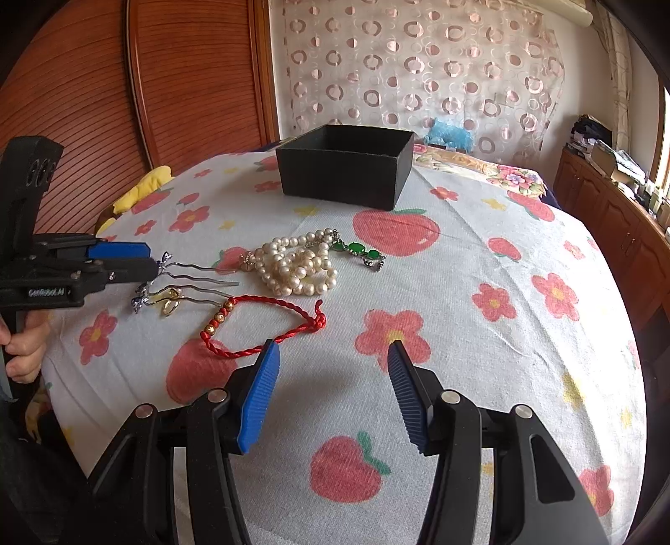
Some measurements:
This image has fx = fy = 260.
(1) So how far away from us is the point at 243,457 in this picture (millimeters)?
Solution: 101 mm
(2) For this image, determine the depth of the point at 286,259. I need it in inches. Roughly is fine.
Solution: 7 in
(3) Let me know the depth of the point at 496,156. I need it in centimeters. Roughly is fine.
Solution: 156 cm
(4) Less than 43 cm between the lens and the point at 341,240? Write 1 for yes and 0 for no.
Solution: 1
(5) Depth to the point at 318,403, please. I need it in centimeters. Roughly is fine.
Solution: 12 cm
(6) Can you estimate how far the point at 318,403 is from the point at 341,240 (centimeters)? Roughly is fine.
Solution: 13 cm
